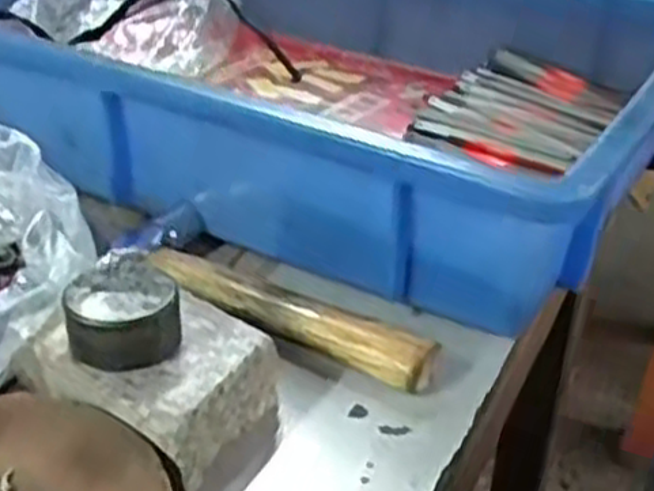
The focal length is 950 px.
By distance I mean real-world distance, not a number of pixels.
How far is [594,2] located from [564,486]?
88.9 cm

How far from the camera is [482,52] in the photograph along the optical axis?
61.1 cm

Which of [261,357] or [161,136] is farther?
[161,136]

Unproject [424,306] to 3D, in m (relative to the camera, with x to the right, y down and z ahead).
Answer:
(0.041, 0.026, 0.397)

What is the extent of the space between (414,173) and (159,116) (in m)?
0.124

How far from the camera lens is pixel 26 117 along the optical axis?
0.462 m

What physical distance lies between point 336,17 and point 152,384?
1.324ft

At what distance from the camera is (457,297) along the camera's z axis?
0.384 metres

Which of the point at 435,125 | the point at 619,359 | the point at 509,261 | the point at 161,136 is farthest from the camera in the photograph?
the point at 619,359

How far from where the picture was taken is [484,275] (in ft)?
1.211

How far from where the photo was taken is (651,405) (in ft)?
4.350

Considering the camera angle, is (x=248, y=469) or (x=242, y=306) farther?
(x=242, y=306)

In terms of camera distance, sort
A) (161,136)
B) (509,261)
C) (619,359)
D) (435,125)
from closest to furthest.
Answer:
(509,261)
(161,136)
(435,125)
(619,359)

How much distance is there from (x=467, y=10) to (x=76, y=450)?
15.68 inches

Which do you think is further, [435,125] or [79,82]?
[435,125]

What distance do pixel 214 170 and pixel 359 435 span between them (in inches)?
5.71

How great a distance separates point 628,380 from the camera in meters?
1.541

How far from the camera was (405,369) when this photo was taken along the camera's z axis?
0.349 metres

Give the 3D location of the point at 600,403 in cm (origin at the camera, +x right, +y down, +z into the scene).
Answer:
(42.8, 24.7, 147.2)

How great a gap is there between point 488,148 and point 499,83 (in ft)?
0.253

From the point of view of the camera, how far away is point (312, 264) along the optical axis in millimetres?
422

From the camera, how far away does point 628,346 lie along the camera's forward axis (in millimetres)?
1566

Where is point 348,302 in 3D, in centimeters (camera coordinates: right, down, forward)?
(1.0, 2.5, 41.7)
